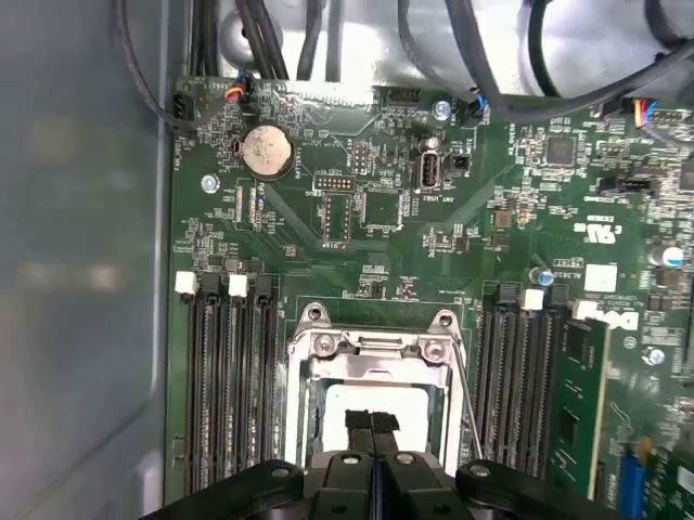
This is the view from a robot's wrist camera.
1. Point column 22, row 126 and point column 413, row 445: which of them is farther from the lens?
point column 413, row 445
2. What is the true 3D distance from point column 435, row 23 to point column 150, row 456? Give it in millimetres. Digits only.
226
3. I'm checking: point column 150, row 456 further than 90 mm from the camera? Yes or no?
Yes
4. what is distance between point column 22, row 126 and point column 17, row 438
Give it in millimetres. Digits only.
75
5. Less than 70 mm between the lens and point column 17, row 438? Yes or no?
No
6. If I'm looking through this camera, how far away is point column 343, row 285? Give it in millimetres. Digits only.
185
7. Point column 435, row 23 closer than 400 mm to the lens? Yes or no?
Yes
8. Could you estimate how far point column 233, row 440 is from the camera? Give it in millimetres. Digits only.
188
